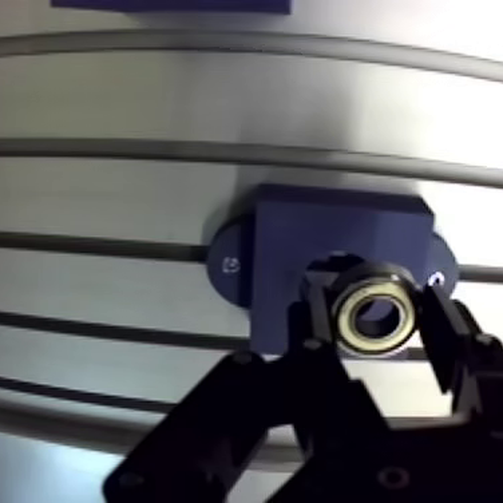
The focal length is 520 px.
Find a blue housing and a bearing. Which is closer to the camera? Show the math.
Blue housing: pixel (297, 241), depth ≈ 21.3 cm
Bearing: pixel (375, 308), depth ≈ 17.8 cm
Comparison: 17.8 < 21.3
Closer to the camera: bearing
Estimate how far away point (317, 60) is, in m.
0.206
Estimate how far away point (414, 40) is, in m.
0.200
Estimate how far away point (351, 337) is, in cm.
17.6
